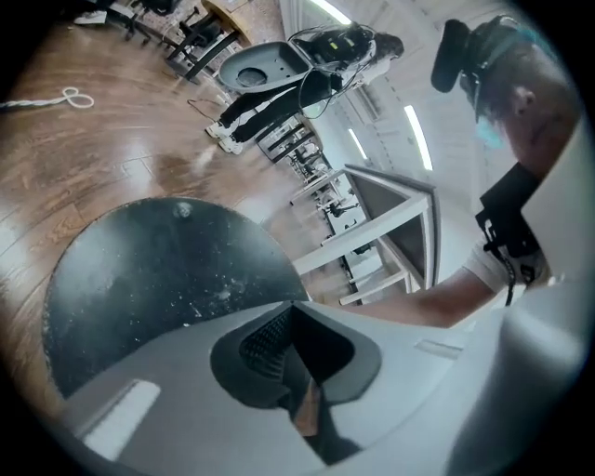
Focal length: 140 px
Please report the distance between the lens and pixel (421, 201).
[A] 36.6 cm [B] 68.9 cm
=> [A]
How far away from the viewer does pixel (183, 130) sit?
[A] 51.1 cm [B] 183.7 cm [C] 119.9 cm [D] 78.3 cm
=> [A]
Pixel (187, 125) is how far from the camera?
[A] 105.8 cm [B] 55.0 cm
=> [B]
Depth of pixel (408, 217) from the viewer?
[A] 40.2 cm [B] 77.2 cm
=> [A]
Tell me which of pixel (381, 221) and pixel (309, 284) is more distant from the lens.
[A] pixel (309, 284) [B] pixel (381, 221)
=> [A]
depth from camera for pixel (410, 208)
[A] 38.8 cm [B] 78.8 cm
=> [A]
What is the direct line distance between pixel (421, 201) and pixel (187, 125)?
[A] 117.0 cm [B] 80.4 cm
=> [A]
